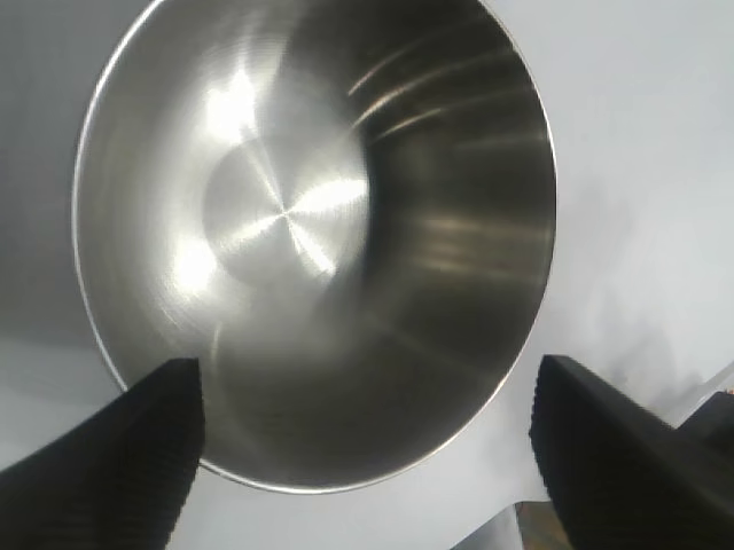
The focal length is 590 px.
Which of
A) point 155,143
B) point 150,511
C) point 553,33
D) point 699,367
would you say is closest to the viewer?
point 150,511

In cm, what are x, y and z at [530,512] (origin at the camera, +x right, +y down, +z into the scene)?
(11.0, 17.4, 41.2)

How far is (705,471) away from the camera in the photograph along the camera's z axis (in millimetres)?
78

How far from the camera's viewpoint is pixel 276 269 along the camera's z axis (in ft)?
0.962

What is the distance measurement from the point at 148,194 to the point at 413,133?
0.408 ft

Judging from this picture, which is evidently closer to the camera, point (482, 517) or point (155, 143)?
point (155, 143)

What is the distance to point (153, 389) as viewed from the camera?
102 millimetres

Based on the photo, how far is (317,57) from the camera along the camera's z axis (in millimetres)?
269

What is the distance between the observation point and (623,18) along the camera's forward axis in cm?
39.2

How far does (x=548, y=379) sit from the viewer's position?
0.114 metres

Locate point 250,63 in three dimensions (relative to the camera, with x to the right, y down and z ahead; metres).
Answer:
(-0.053, -0.088, 0.259)

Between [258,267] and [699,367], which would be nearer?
[258,267]

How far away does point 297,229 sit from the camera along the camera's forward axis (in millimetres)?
294

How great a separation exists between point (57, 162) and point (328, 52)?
4.89 inches

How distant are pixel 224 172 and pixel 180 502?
0.182m

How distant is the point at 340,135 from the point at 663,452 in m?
0.236

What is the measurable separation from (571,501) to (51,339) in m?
0.229

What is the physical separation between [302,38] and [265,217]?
0.083m

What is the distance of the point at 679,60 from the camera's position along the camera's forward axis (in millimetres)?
430

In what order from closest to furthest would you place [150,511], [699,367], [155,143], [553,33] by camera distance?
[150,511]
[155,143]
[553,33]
[699,367]

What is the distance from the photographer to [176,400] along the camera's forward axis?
0.348 feet

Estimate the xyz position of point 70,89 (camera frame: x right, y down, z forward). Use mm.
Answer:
(-124, -72, 245)
